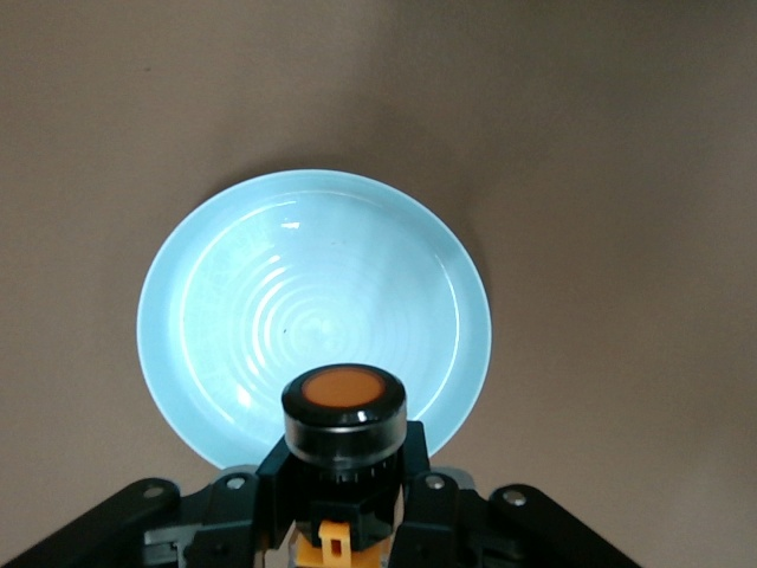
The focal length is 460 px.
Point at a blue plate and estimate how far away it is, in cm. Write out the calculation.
Position in the image: (301, 271)
Edges: (137, 327), (487, 303)
Size in the image = sqrt((487 - 137)^2 + (327 - 303)^2) = 351 px
True size: about 18.1 cm
Depth = focal length * true size / size in the image = 460 * 18.1 / 351 = 23.7 cm
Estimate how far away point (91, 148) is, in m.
0.222
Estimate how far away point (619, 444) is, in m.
0.294
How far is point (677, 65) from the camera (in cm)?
23.0
